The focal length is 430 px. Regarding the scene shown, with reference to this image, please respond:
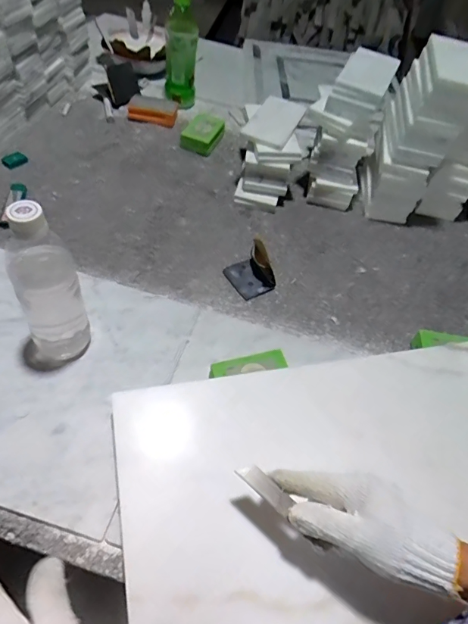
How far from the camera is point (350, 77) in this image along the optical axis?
736mm

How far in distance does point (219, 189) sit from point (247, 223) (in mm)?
97

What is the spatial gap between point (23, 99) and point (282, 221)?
55.1 centimetres

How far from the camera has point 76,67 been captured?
939mm

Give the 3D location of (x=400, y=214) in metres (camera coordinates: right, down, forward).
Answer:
(0.308, -0.180, 0.794)

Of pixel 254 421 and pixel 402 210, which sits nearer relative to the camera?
pixel 254 421

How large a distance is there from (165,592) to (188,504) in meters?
0.073

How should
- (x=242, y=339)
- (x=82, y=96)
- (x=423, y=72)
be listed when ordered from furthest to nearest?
(x=82, y=96)
(x=423, y=72)
(x=242, y=339)

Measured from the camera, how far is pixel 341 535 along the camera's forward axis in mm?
348

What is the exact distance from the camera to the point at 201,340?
22.54 inches

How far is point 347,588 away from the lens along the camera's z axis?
0.434 metres

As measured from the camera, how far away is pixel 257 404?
48.7 cm

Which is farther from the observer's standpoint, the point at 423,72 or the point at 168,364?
the point at 423,72

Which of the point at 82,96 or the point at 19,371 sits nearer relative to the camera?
the point at 19,371

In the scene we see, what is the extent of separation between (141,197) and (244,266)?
0.761ft

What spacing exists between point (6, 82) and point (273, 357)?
2.285 feet

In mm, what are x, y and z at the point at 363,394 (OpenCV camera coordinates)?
(156, 99, 518)

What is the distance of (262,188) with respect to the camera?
764 mm

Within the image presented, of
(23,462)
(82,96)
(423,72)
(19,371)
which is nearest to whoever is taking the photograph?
(23,462)

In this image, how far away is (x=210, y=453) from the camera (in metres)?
0.445

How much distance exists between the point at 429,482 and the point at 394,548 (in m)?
0.160

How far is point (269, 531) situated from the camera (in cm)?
41.5

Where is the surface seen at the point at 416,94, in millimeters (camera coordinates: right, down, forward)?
(287, -343, 677)
